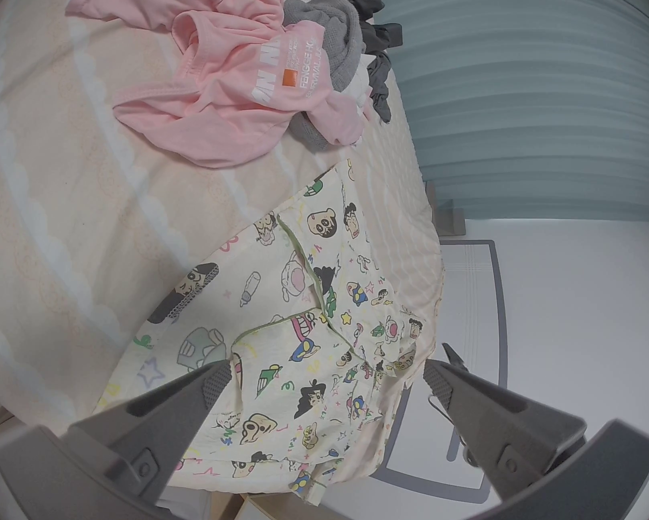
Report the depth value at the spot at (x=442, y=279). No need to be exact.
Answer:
about 0.96 m
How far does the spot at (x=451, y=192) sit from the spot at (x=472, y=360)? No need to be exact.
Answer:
about 1.28 m
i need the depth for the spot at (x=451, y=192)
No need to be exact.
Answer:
about 1.47 m
